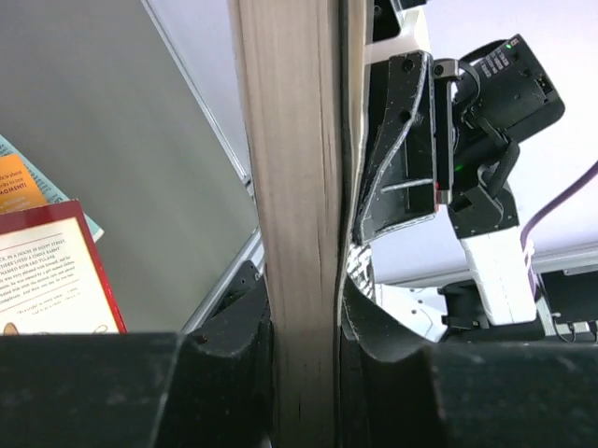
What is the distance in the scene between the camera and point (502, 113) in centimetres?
27.2

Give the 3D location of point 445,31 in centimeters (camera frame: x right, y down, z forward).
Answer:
(23.5, -32.2, 60.1)

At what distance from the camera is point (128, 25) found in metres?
0.553

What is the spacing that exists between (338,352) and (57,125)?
462mm

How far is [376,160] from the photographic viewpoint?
0.653ft

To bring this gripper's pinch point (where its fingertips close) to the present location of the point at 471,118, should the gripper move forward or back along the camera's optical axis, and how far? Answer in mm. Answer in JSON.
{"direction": "forward", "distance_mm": 133}

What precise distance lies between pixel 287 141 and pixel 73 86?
49.0cm

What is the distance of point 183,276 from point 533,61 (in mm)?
475

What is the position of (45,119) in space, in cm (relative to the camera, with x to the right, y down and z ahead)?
(-29.0, -11.8, 40.4)

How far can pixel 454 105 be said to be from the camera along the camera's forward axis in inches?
11.19

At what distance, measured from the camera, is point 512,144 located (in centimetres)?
29.4

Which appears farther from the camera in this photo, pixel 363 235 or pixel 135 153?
pixel 135 153

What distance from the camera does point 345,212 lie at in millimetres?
81

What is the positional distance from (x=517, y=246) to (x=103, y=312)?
0.420 meters

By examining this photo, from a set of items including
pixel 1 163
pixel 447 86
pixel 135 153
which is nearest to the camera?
pixel 447 86

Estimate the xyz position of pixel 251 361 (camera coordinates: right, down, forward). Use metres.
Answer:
(-0.009, 0.023, 0.062)

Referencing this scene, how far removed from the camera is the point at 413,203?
231 mm

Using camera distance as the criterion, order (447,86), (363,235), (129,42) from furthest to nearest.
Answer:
(129,42), (447,86), (363,235)

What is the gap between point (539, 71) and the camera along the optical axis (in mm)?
252

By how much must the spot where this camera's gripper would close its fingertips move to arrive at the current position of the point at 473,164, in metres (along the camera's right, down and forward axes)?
(0.144, -0.070, 0.161)

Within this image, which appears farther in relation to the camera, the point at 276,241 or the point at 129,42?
the point at 129,42

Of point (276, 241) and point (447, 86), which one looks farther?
point (447, 86)

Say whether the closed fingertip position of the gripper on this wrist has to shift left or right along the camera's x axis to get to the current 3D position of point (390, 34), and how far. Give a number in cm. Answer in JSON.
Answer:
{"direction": "right", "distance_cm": 5.5}

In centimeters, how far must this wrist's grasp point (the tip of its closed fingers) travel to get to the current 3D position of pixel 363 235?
5.0

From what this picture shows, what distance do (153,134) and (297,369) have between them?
536 mm

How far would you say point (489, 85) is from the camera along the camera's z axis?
0.269m

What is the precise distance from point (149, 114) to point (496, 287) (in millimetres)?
528
